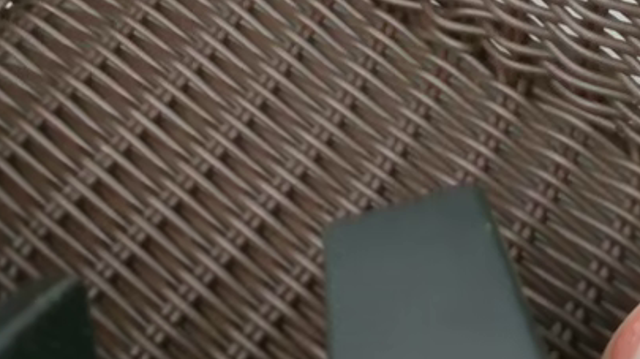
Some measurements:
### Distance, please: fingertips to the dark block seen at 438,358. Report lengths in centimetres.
2.3 centimetres.

